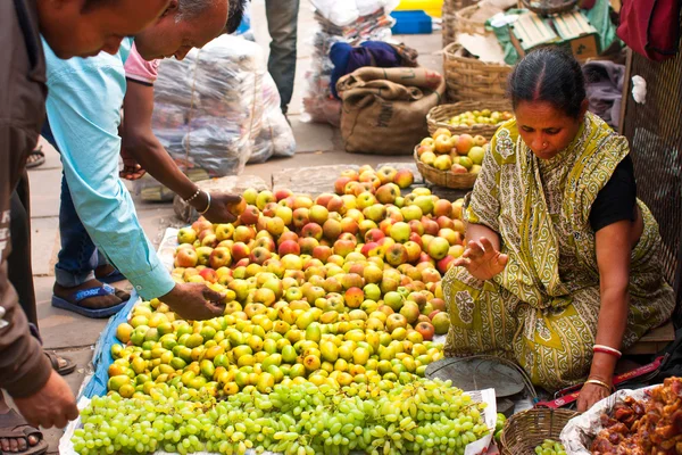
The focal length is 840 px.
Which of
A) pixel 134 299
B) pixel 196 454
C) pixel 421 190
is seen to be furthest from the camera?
pixel 421 190

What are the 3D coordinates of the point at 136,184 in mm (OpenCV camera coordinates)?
(-1309, -273, 5391)

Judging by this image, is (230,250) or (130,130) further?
(230,250)

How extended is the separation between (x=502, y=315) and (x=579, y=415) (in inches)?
30.4

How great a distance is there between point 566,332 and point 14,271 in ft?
6.32

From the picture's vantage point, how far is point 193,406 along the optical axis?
9.12ft

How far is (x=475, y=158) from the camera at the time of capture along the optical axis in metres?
4.64

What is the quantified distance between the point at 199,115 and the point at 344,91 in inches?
44.7

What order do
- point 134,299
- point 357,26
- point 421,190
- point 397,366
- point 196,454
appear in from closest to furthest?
point 196,454 → point 397,366 → point 134,299 → point 421,190 → point 357,26

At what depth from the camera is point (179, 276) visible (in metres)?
3.98

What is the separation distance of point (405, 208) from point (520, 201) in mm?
1437

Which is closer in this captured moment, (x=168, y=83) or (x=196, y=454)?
(x=196, y=454)

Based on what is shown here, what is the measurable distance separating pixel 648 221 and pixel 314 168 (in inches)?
103

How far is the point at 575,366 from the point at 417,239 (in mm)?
1420

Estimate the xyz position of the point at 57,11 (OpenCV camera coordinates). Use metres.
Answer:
(-0.50, -0.38, 1.49)

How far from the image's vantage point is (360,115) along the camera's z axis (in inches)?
233

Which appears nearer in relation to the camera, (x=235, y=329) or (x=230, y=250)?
(x=235, y=329)

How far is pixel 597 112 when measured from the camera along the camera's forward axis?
4961 millimetres

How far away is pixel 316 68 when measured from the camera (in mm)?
6680

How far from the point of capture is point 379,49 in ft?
20.4

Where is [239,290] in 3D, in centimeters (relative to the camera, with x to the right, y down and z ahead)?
(-45, 28, 371)

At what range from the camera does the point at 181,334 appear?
11.1 ft

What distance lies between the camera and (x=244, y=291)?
3.72 metres
